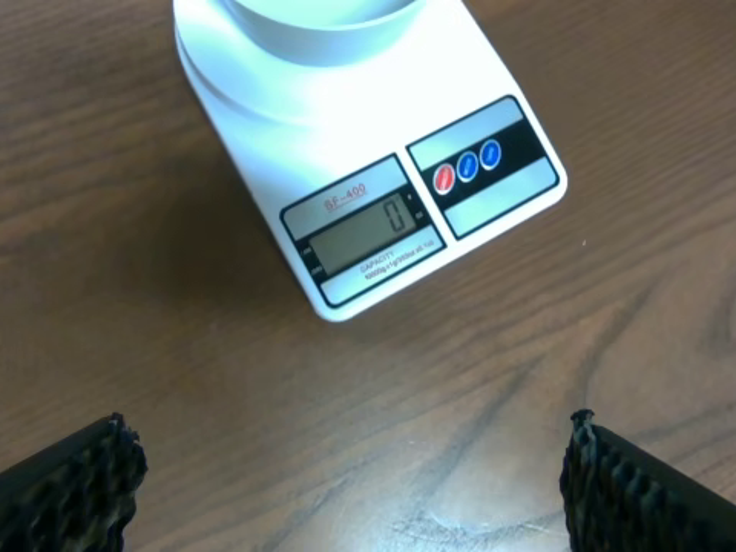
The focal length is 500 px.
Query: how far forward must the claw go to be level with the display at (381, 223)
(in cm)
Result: The display at (381, 223): 16.5 centimetres.
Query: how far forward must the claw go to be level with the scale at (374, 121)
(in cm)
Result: The scale at (374, 121): 19.2 centimetres.
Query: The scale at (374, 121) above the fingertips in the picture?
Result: Yes.
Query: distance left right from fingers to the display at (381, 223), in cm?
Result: Looks like 1.3 centimetres to the right.
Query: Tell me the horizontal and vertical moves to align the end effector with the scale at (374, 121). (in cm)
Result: 1.0 centimetres to the right and 3.1 centimetres up should do it.
